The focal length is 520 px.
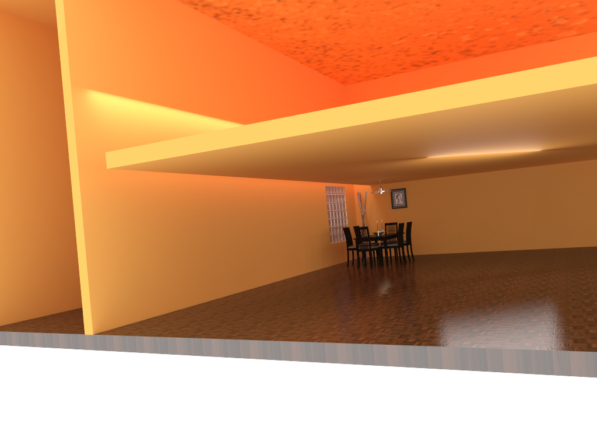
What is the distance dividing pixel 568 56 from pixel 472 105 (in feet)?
27.2

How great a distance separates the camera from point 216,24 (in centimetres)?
794

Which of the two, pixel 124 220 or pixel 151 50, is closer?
pixel 124 220

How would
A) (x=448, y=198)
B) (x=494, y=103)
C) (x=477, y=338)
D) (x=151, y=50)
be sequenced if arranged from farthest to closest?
(x=448, y=198), (x=151, y=50), (x=477, y=338), (x=494, y=103)

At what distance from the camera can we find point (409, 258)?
1053 cm

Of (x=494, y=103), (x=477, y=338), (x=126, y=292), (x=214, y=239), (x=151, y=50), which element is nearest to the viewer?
(x=494, y=103)

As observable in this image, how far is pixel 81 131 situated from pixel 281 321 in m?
2.95

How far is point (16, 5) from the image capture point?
271 inches

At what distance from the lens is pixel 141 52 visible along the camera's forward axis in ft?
21.2

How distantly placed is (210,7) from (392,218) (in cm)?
658

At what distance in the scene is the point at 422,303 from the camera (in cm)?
566

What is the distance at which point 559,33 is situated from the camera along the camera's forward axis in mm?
10014

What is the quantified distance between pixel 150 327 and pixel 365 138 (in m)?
3.06

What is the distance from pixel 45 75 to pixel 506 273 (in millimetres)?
7263

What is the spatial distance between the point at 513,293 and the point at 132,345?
413cm

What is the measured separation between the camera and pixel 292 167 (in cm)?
676

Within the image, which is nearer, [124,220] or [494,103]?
[494,103]

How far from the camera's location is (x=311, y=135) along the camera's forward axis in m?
4.30

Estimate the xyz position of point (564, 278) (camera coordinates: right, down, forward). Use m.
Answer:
(3.35, 0.69, 6.51)

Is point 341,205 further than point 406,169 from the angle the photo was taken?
Yes

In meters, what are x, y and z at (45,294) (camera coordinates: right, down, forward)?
(-3.56, 0.99, 7.26)

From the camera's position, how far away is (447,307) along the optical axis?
5301 mm

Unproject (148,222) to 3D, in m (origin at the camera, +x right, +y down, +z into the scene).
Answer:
(-1.84, -0.02, 6.34)
